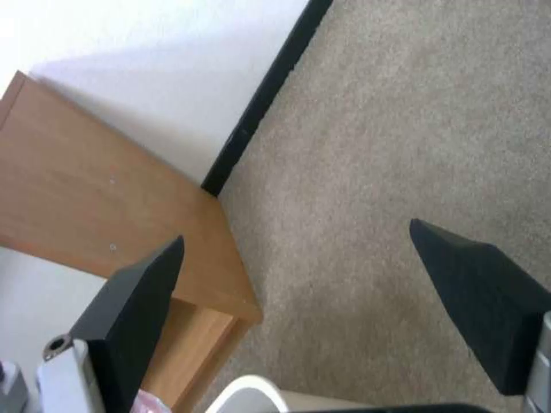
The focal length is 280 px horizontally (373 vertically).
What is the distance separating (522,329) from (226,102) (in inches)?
26.38

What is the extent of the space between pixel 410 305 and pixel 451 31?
35.1cm

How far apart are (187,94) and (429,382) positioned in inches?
23.62

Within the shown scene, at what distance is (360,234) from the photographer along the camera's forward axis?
463 millimetres

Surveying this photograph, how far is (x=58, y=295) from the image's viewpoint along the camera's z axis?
1.080 ft

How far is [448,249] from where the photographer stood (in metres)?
0.098

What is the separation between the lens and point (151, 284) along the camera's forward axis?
0.096 metres

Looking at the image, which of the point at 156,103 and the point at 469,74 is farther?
the point at 156,103

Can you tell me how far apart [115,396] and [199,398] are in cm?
58.1

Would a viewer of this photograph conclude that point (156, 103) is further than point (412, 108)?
Yes

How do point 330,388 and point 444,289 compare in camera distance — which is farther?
point 330,388

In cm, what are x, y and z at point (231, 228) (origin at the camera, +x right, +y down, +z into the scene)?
(-10.9, 4.0, 68.5)

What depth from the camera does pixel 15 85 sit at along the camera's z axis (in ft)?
1.436

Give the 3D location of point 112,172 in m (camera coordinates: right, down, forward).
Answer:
(-0.282, -0.043, 0.476)

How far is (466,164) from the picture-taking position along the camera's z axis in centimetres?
39.3

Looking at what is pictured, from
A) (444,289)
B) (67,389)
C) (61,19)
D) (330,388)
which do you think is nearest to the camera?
(67,389)

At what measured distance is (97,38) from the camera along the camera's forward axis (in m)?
0.509

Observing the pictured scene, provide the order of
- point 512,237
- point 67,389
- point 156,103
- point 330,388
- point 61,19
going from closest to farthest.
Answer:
point 67,389
point 512,237
point 330,388
point 61,19
point 156,103

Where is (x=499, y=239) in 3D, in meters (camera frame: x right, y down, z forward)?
(0.281, 0.032, 0.346)

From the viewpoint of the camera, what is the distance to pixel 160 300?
0.102 m

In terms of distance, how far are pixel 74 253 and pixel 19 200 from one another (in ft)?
0.240

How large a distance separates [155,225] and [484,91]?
0.539 meters

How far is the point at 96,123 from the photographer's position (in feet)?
1.790
